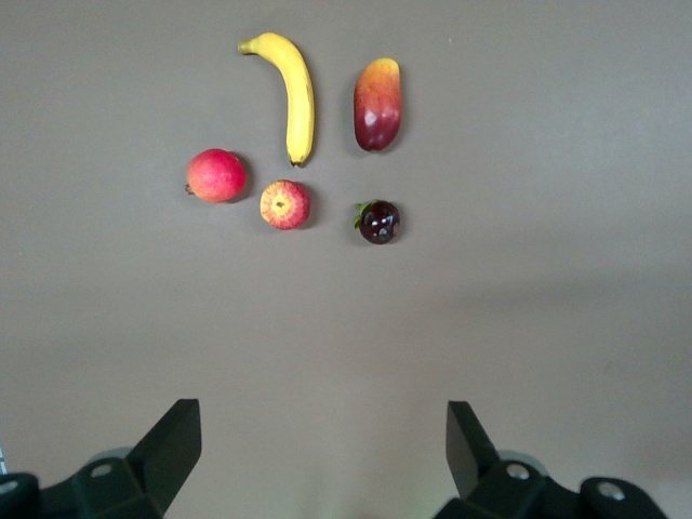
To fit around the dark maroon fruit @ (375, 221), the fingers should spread 2.5 inches.
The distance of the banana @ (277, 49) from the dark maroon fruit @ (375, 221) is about 10.6 inches.
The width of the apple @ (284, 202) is 2.6 inches.
